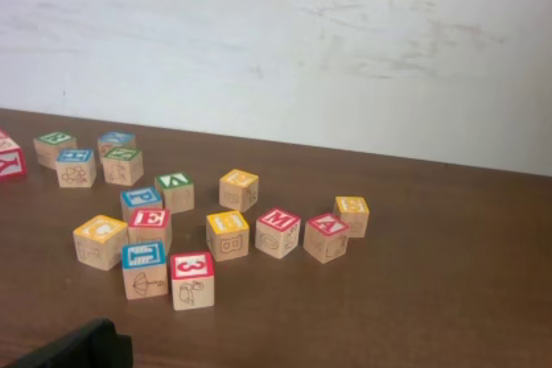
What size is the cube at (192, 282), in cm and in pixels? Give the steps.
True span ~ 4.1 cm
Opposite edges: (191, 254), (194, 308)
Span in pixels = sqrt((194 - 191)**2 + (308 - 254)**2) = 54 px
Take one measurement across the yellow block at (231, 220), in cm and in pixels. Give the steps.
True span ~ 2.9 cm
Opposite edges: (211, 225), (244, 218)
Span in pixels = sqrt((244 - 211)**2 + (225 - 218)**2) = 34 px
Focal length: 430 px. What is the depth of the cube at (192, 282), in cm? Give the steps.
Distance = focal length * true span / span in pixels = 430 * 4.1 / 54 = 32.6 cm
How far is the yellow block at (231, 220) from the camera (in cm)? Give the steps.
Distance = focal length * true span / span in pixels = 430 * 2.9 / 34 = 36.7 cm
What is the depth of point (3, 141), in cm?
44.6
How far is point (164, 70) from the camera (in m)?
0.58
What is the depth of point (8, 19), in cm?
54.5
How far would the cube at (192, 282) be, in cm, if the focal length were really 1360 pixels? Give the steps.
Distance = focal length * true span / span in pixels = 1360 * 4.1 / 54 = 103.3 cm
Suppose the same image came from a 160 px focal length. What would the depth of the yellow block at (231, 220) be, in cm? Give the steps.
Distance = focal length * true span / span in pixels = 160 * 2.9 / 34 = 13.6 cm
